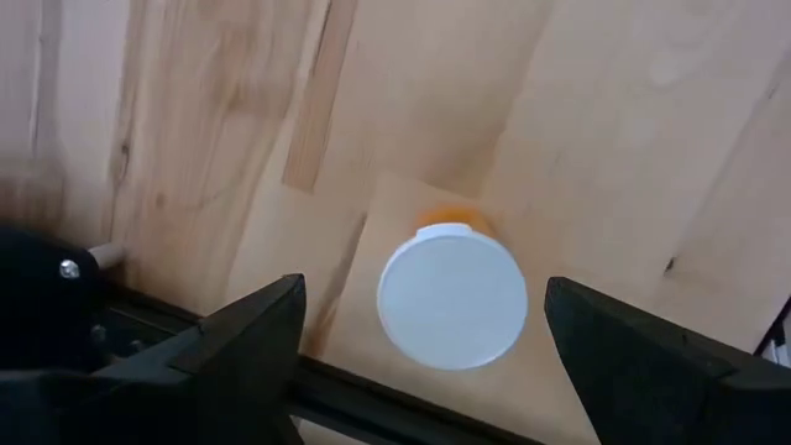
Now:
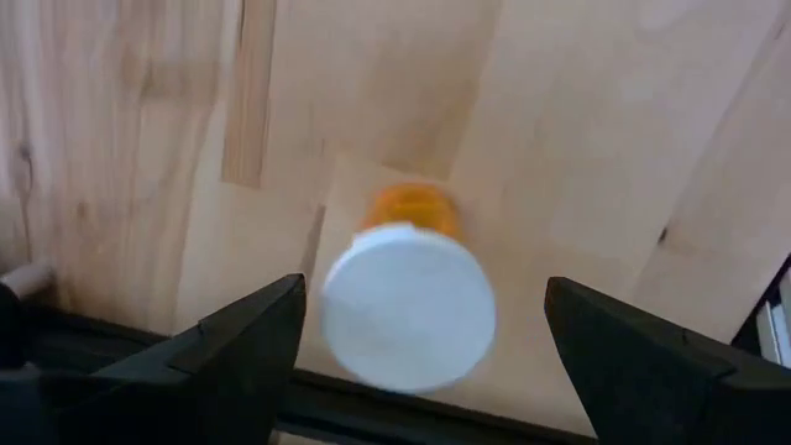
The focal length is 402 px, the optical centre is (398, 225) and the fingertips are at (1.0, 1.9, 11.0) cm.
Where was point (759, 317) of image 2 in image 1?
[763, 354]
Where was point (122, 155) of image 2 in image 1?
[203, 156]
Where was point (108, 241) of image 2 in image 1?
[177, 229]
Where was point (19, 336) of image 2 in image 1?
[89, 302]
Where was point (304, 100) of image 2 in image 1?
[359, 125]
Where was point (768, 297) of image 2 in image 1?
[772, 336]
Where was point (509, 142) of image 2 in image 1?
[533, 171]
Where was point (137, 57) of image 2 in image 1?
[230, 78]
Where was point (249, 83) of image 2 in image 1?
[316, 105]
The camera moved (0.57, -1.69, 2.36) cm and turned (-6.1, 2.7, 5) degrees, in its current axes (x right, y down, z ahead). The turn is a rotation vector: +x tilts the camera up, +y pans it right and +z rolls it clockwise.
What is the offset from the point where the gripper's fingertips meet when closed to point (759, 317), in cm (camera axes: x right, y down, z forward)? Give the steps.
Match in image 1: (763, 354)
Lens distortion: small
With the camera's turn undone = (763, 354) rotated by (6.1, -2.7, -5) degrees = (729, 275)
Parallax in y = 275 - 317 = -42 px
Pixels from centre = 275 - 225 = 50 px
Depth = (focal length × move down - pixels from centre × move ahead) / parallax = (402 × (-1.69) - 50 × 2.36) / (-42) = (-679.38 - 118) / (-42) = -797.38 / (-42) = 19.0 cm
Right of the camera ≈ 17.3 cm
Down from the camera ≈ 4.4 cm
Offset = (right, down, depth) - fingertips = (17.3, 4.4, 19.0) - (1.0, 1.9, 11.0) = (16.3, 2.5, 8.0) cm
Between the fingers? no
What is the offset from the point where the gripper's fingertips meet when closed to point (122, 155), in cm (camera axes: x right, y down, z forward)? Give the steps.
Match in image 1: (203, 156)
Lens distortion: small
With the camera's turn undone = (203, 156) rotated by (6.1, -2.7, -5) degrees = (167, 128)
Parallax in x = 167 - 122 = 45 px
Pixels from centre = 167 - 398 = -231 px
Depth = (focal length × move right - pixels from centre × move ahead) / parallax = (402 × 0.57 - (-231) × 2.36) / 45 = (229.14 - (-545.16)) / 45 = 774.3 / 45 = 17.2 cm
Right of the camera = (x - centre x) × depth / focal length = (122 - 398) × 17.2 / 402 = -11.8 cm
Down from the camera = (y - centre y) × depth / focal length = (155 - 225) × 17.2 / 402 = -3.0 cm
Offset = (right, down, depth) - fingertips = (-11.8, -3.0, 17.2) - (1.0, 1.9, 11.0) = (-12.8, -4.9, 6.2) cm
Between the fingers? no
